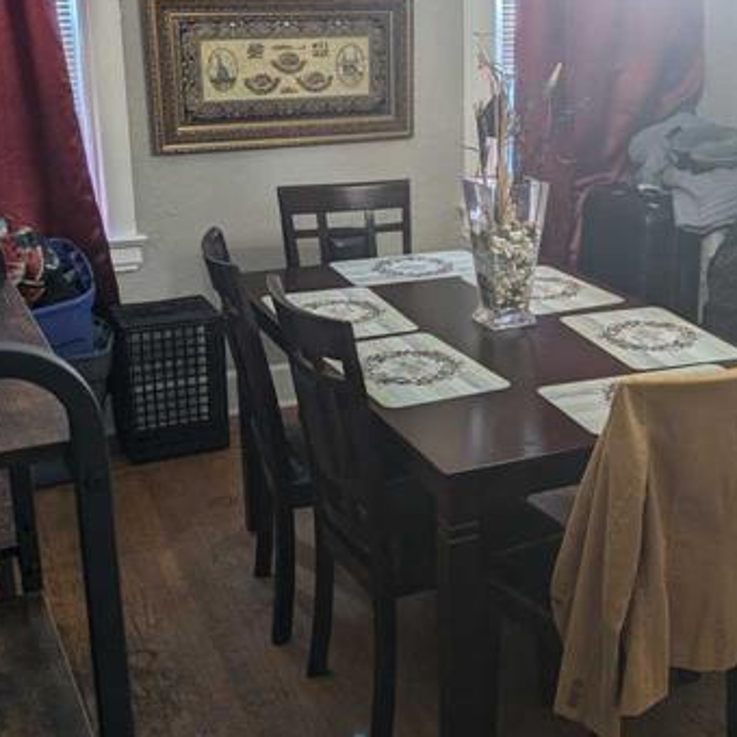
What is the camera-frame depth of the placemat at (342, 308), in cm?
286.1
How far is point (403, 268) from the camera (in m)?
3.25
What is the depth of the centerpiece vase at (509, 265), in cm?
268.2
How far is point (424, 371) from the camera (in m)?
2.42
